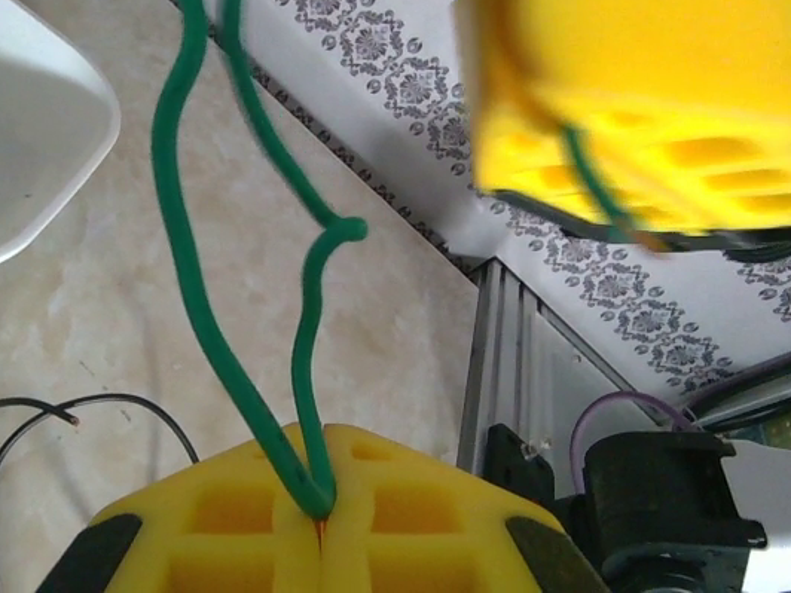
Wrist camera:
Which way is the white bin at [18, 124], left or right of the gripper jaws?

Left

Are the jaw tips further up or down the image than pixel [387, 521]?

Up

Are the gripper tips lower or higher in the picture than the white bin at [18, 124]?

Lower

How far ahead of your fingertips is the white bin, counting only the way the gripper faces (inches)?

9.8 in

